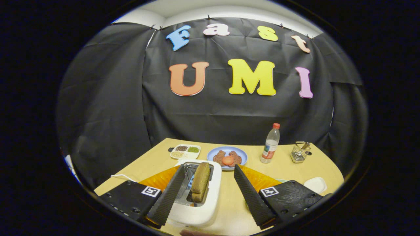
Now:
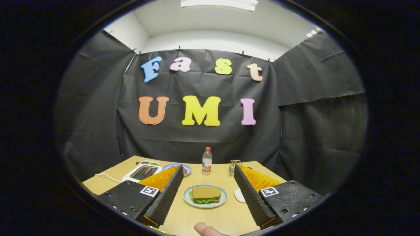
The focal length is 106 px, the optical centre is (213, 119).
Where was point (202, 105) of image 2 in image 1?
[253, 70]
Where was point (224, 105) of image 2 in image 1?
[279, 71]
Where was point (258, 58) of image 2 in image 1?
[297, 32]
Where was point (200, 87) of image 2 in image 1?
[247, 50]
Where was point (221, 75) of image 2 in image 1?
[268, 40]
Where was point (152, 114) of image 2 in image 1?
[188, 83]
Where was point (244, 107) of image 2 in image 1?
[300, 76]
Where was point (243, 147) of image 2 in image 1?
[298, 125]
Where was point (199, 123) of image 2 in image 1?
[250, 91]
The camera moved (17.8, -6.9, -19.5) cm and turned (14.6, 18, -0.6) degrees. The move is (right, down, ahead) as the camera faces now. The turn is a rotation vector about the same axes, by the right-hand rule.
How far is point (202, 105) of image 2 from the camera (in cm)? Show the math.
In image 1: (253, 70)
Lens distortion: too large to triangulate
Depth: about 100.9 cm
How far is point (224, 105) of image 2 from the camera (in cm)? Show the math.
In image 1: (279, 71)
Lens distortion: too large to triangulate
Depth: about 104.1 cm
